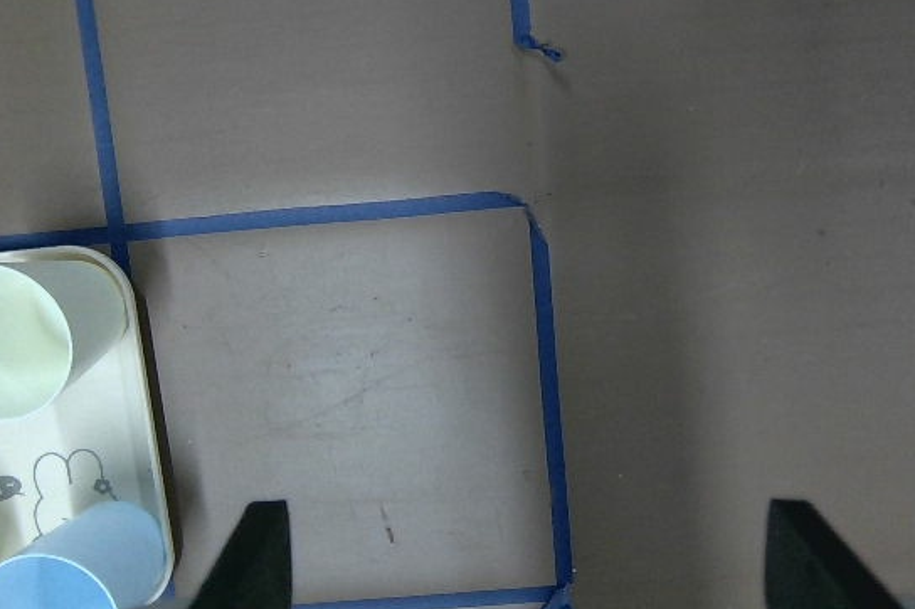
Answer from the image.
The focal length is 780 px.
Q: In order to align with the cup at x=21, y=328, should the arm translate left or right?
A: Left.
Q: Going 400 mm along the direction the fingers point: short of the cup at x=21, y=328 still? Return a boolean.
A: False
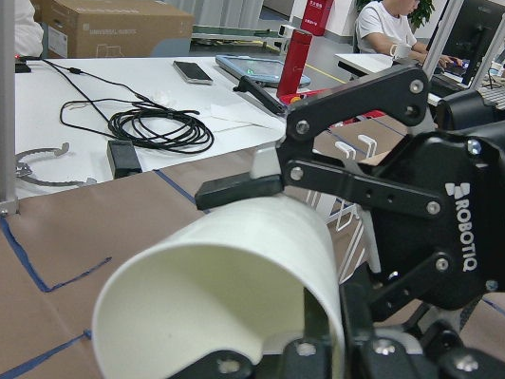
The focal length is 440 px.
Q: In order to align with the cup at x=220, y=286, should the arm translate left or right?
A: Left.
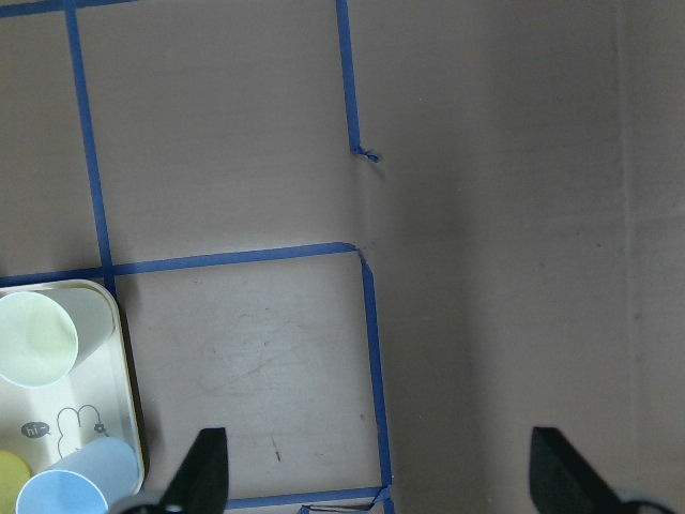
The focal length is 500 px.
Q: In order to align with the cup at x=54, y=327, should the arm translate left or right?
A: Left.
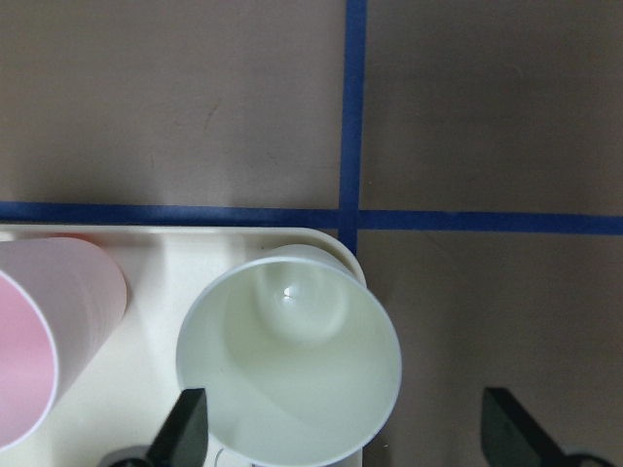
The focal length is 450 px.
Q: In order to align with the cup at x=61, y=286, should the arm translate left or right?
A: Left.
